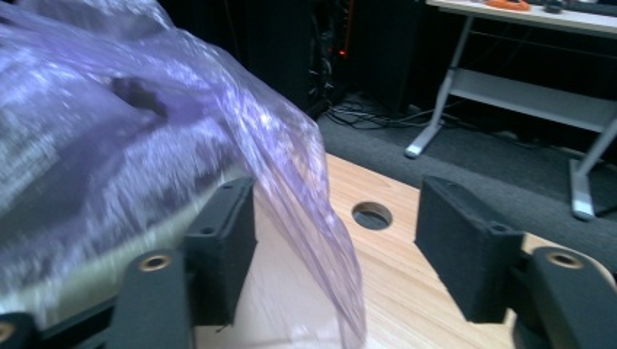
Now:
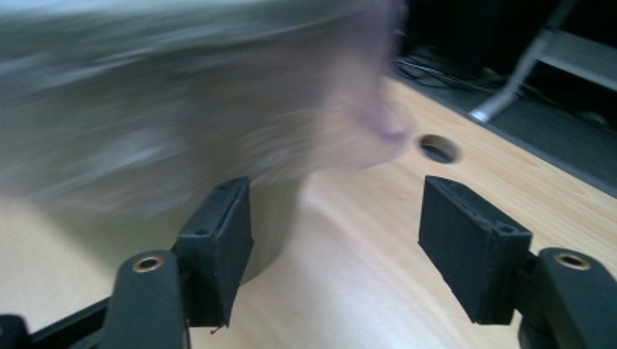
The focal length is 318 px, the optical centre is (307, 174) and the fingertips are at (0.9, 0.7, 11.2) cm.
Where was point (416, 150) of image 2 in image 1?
[354, 220]
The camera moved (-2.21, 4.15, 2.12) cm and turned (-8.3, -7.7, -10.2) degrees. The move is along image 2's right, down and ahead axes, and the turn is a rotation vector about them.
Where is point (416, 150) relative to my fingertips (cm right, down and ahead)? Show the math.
Match in image 1: (354, 220)
Lens distortion: small
Corrected for the turn = (354, 220) rotated by (8.3, 7.7, 10.2) degrees = (393, 186)
Parallax in y = 186 − 150 = 36 px
Pixels from centre = 186 − 174 = 12 px
Depth = (focal length × move down − pixels from centre × move ahead) ÷ parallax = (318 × 4.15 − 12 × 2.12) ÷ 36 = (1319.7 − 25.44) ÷ 36 = 1294.26 ÷ 36 = 36.0 cm
Right of the camera = (x − centre x) × depth ÷ focal length = (416 − 307) × 36.0 ÷ 318 = 12.3 cm
Down from the camera = (y − centre y) × depth ÷ focal length = (150 − 174) × 36.0 ÷ 318 = -2.7 cm
From the fingertips = (right, down, depth) − fingertips = (12.3, -2.7, 36.0) − (0.9, 0.7, 11.2) = (11.4, -3.4, 24.8) cm
Would the fingertips close on that exact spot? no
